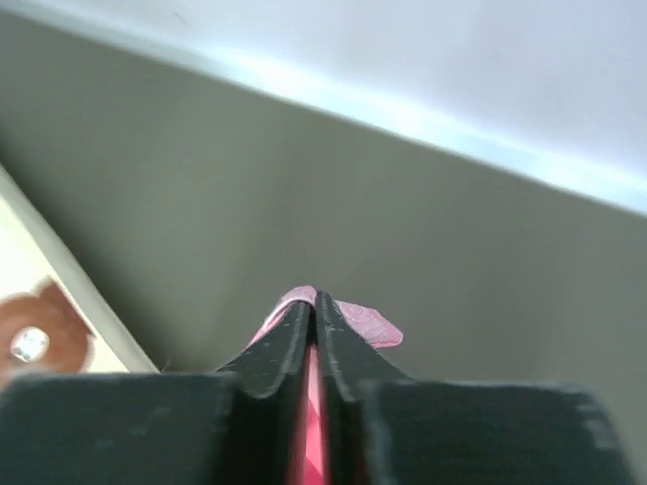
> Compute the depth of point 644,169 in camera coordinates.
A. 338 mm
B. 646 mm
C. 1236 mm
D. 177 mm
A
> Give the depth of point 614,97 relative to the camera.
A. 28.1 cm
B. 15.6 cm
A
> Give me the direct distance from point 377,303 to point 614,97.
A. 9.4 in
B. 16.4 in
A
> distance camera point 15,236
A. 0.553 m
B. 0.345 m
B
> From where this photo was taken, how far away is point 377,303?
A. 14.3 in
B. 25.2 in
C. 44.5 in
A
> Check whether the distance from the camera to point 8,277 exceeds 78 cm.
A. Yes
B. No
B
